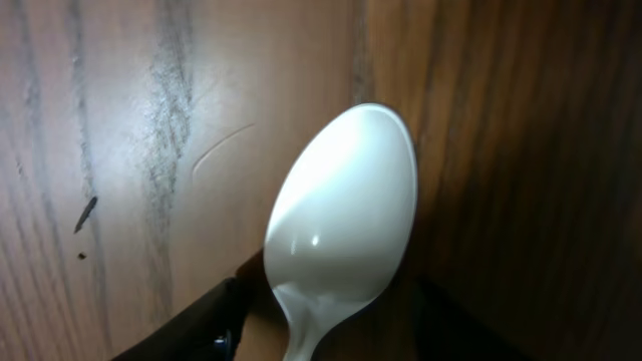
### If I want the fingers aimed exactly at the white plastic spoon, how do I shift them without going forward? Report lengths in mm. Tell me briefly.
Roughly 6 millimetres right and 28 millimetres up.

